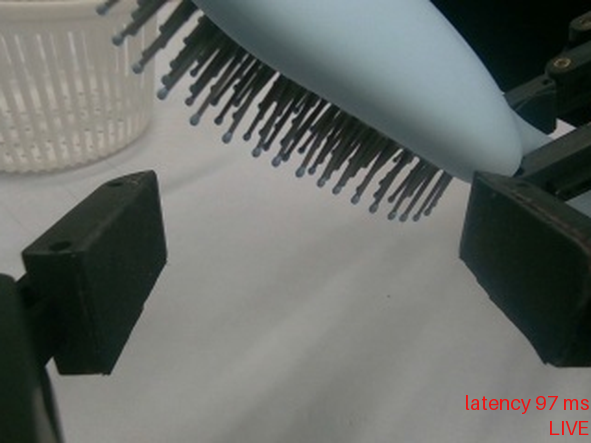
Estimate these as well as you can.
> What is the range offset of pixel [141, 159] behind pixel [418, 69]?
16.1 centimetres
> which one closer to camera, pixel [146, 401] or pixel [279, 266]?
pixel [146, 401]
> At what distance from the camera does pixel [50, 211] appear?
21.4 centimetres
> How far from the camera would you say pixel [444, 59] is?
10.1 centimetres
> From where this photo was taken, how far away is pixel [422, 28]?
9.7 centimetres
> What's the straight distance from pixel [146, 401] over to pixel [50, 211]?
11.9 centimetres
